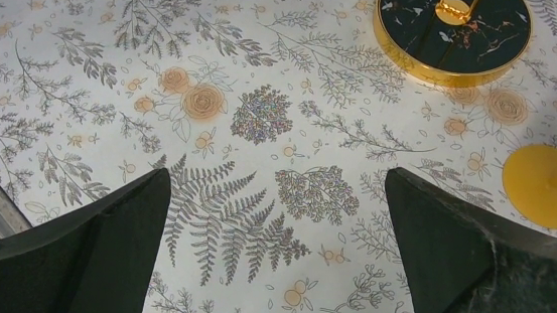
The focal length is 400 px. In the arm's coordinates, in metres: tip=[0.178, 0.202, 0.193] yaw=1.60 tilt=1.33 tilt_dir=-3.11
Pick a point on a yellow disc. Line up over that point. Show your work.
Yellow disc: at (546, 184)
Where the gripper would land: (291, 252)
Error right in the image ~ 0.220 m
Error up in the image ~ 0.054 m
Image right, in the arm's axes = (cos(yaw), sin(yaw)) = (cos(1.60), sin(1.60)) = (-0.029, 1.000)
Image up, in the arm's axes = (-sin(yaw), cos(yaw)) = (-1.000, -0.029)
Move = error right * image right + error up * image up = 0.220 * (-0.029, 1.000) + 0.054 * (-1.000, -0.029) = (-0.060, 0.218) m
Target = tip + move = (0.178, 0.202) + (-0.060, 0.218) = (0.118, 0.420) m
Distance to move = sqrt((-0.060)**2 + 0.218**2) = 0.226 m
Already lined up (within 0.02 m)? 0.226 >= 0.02, so no
